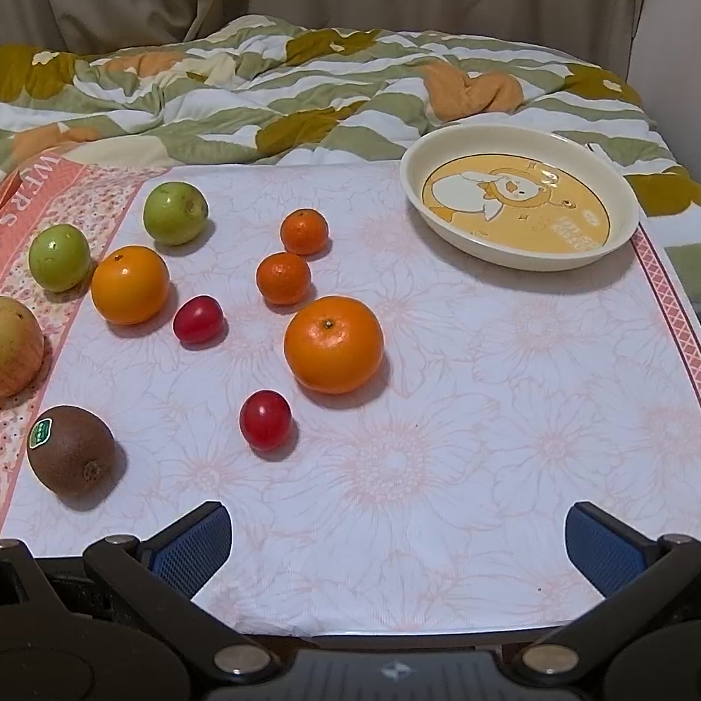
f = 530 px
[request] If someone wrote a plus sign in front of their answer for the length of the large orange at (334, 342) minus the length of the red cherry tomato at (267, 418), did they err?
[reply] No.
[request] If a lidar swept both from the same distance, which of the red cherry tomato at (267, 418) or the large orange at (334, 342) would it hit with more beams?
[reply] The large orange.
